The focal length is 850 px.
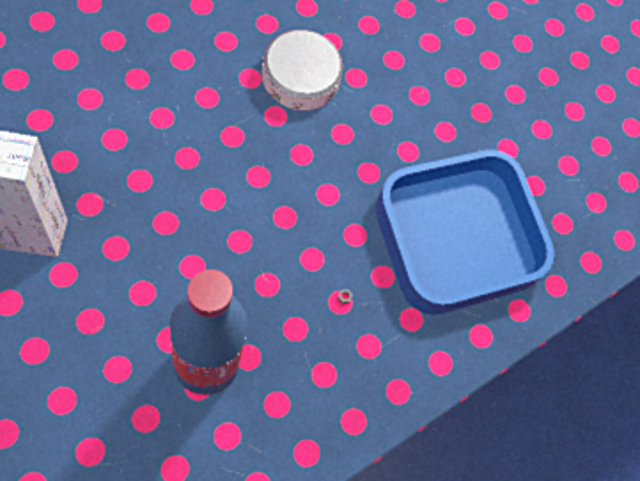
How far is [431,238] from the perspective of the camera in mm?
892

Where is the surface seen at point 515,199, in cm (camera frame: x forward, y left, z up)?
(91.2, -21.3, 4.4)

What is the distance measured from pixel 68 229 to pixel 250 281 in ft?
0.59

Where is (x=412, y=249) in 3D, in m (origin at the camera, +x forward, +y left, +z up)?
(0.885, -0.097, -0.009)

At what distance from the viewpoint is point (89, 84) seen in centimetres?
90.7

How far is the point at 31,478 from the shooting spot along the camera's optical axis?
77.0 cm

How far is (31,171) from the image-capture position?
0.69m

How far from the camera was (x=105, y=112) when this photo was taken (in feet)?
2.94

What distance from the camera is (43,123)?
0.89 metres

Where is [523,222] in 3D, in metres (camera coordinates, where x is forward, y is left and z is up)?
(0.904, -0.221, 0.019)

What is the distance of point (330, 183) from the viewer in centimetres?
90.2

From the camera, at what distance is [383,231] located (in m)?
0.88

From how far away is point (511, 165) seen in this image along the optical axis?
89.6 centimetres

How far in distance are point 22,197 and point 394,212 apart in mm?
366
